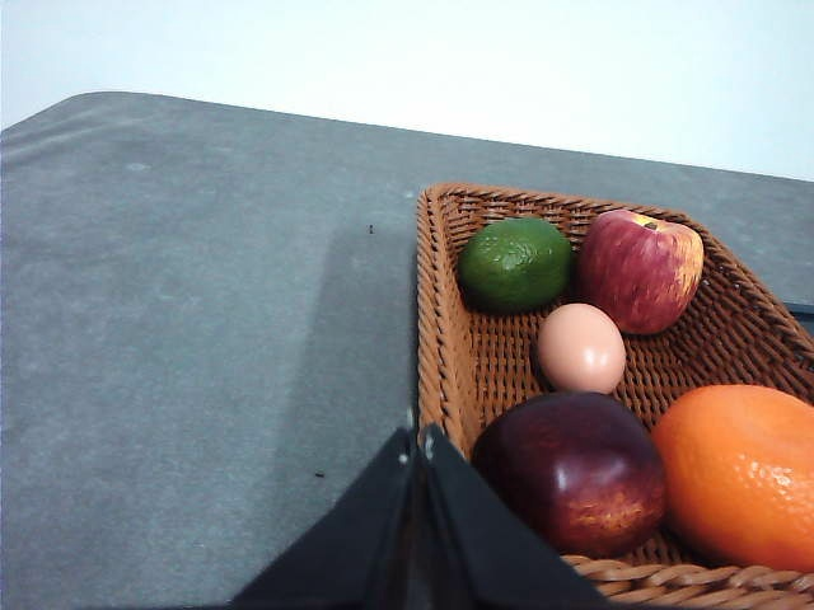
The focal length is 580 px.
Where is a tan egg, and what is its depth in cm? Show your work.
Location: (581, 347)
Edges: (537, 348), (625, 348)
Span in the image = 625 − 537 = 88 px
True span ≈ 4.3 cm
Distance from the camera = focal length × true span / span in the image = 580 × 4.3 / 88 = 28.3 cm
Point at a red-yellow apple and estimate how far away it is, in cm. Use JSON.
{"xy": [639, 267], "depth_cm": 32.9}
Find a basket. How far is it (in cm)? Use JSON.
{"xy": [448, 369], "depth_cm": 22.8}
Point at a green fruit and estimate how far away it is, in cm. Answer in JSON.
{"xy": [515, 263], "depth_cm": 33.5}
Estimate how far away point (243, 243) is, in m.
0.42
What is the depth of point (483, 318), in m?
0.36
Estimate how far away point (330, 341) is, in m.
0.34
